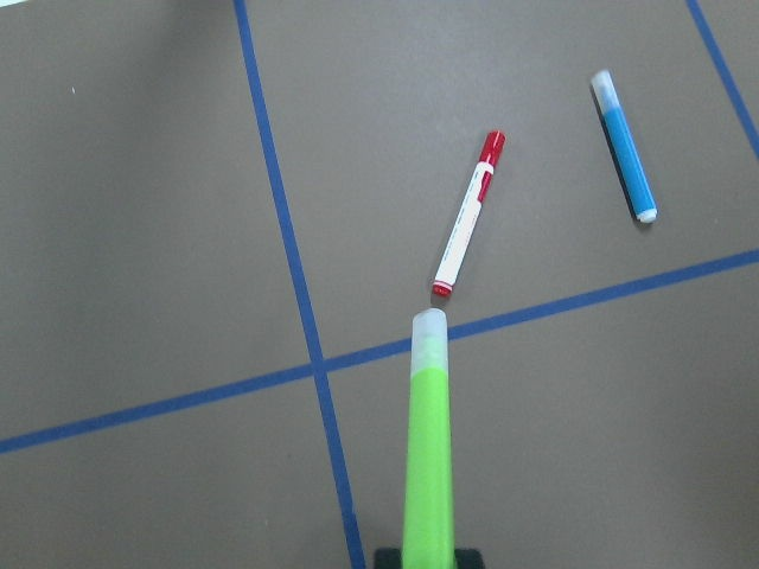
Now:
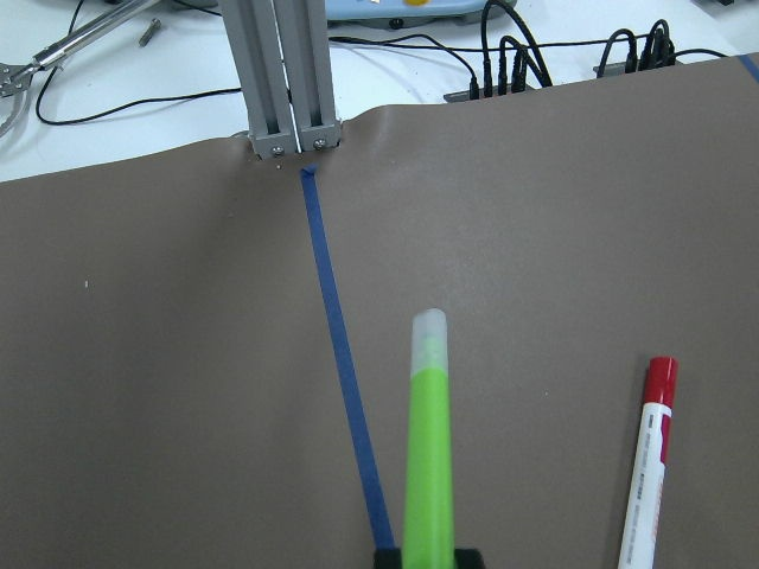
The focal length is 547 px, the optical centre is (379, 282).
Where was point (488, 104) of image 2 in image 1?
out of view
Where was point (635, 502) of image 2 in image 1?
[456, 225]
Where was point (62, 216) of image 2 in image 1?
[45, 36]
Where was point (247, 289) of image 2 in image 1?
[194, 91]
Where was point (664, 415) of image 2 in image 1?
[486, 171]
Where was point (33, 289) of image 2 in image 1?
[34, 95]
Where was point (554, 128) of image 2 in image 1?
out of view
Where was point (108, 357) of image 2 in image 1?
[96, 143]
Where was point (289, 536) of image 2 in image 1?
[230, 253]
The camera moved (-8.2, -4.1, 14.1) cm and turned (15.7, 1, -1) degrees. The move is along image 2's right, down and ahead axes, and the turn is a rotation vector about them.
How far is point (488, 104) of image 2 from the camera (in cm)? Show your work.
Same point in image 1: out of view, so can't triangulate
Depth by eye ≈ 46.0 cm
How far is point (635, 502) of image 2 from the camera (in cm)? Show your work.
Same point in image 1: (456, 225)
Lens distortion: small
Without the rotation = (456, 225) rotated by (-15.7, -1, 1) degrees = (447, 377)
Shift in x = 447 − 635 = -188 px
Pixels from centre = 447 − 379 = 68 px
Depth = (focal length × move right − pixels from centre × move ahead) ÷ shift = (547 × (-8.2) − 68 × 14.1) ÷ (-188) = (-4485.4 − 958.8) ÷ (-188) = -5444.2 ÷ (-188) = 29.0 cm
